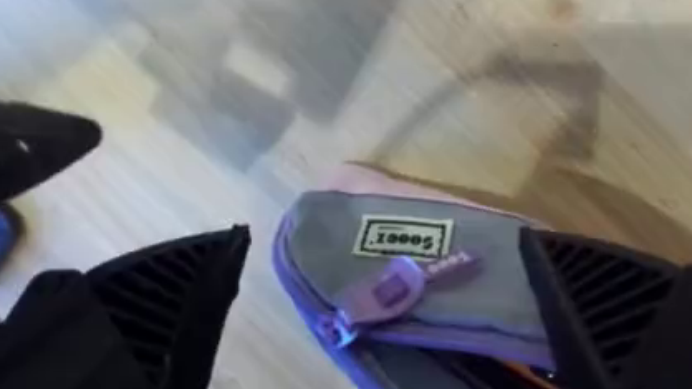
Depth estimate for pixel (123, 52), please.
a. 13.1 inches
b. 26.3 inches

a

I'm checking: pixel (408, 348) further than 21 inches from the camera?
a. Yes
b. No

b

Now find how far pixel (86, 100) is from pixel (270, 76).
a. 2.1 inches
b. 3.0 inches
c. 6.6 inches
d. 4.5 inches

d

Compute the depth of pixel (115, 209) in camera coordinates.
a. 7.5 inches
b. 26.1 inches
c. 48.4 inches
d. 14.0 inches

d

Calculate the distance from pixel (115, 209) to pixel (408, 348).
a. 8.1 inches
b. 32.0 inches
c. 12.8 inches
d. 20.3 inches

a

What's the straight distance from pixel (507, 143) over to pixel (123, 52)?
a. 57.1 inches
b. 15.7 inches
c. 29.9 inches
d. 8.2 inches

d

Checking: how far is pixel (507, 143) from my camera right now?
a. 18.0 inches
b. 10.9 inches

b

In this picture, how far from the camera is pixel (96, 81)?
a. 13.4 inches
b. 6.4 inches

a

